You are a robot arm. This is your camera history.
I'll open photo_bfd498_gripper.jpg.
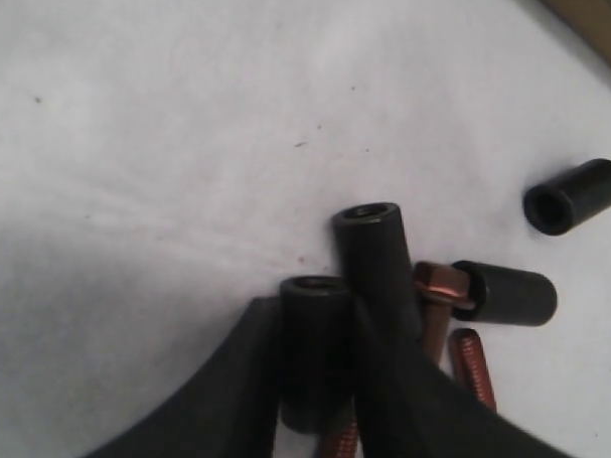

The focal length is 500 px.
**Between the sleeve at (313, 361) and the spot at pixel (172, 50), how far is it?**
roughly 7 cm

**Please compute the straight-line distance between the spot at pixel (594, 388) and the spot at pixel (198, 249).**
roughly 17 cm

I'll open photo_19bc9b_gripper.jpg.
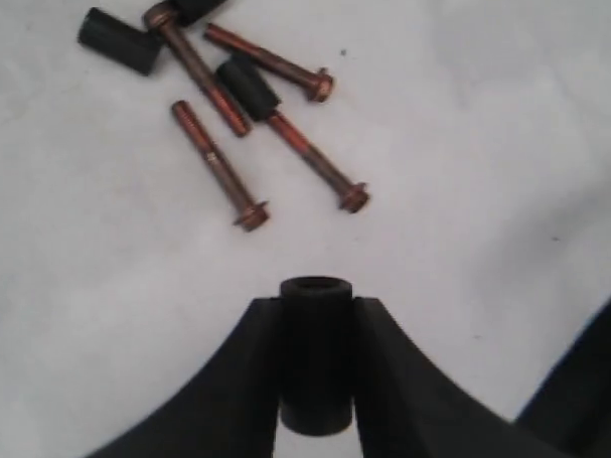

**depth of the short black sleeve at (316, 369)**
roughly 11 cm

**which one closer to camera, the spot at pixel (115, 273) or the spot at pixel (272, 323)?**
the spot at pixel (272, 323)

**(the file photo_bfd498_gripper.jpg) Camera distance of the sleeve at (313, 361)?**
roughly 11 cm

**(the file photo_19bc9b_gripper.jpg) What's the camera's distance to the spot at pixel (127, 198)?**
roughly 24 cm

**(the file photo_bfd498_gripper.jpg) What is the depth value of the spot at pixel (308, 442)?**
roughly 13 cm

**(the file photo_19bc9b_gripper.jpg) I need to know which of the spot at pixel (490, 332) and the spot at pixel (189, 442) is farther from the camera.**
the spot at pixel (490, 332)

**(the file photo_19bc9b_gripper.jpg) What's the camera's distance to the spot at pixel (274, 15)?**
roughly 28 cm

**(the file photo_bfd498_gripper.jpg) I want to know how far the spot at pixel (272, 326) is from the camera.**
roughly 10 cm

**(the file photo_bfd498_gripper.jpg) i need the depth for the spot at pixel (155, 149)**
roughly 11 cm

